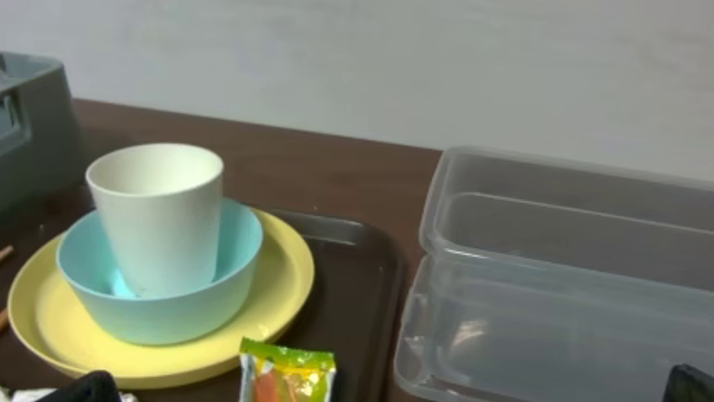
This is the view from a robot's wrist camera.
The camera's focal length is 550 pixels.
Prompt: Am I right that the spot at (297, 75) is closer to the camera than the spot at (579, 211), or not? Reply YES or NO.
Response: NO

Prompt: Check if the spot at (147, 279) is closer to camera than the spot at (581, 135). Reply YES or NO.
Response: YES

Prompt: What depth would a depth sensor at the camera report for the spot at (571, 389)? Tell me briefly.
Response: The camera sees the spot at (571, 389) at a depth of 28.9 cm.

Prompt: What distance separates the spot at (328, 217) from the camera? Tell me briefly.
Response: The distance between the lens and the spot at (328, 217) is 45.0 cm.

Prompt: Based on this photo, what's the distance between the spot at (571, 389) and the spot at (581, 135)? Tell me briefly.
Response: The straight-line distance between the spot at (571, 389) and the spot at (581, 135) is 34.3 cm.

